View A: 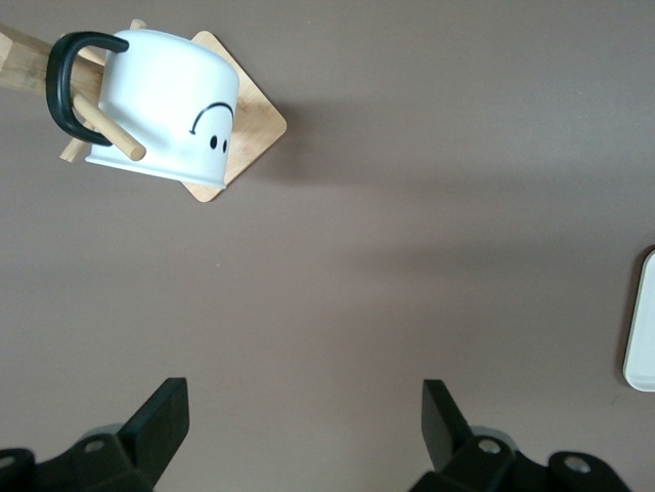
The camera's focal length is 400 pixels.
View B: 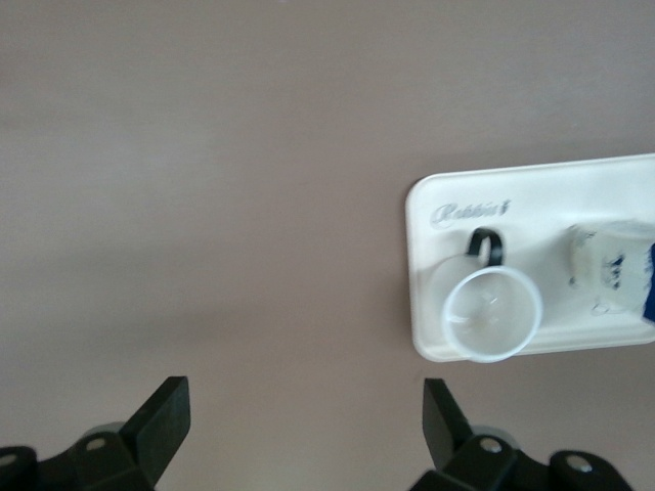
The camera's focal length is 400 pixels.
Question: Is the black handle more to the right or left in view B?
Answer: right

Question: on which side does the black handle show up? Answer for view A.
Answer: left

